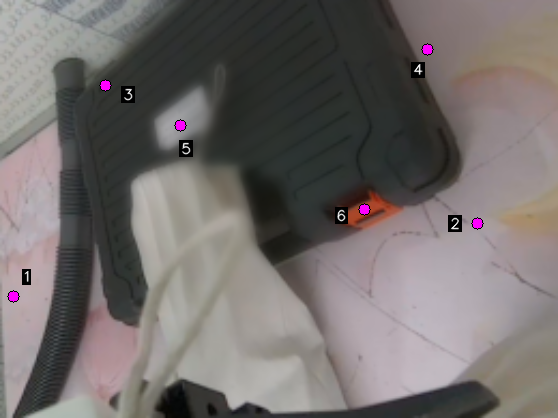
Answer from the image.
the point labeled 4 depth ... 531 mm
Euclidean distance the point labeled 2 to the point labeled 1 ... 657 mm
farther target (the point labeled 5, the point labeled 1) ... the point labeled 1
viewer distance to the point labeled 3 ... 644 mm
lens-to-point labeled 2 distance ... 499 mm
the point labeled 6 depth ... 480 mm
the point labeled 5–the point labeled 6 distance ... 200 mm
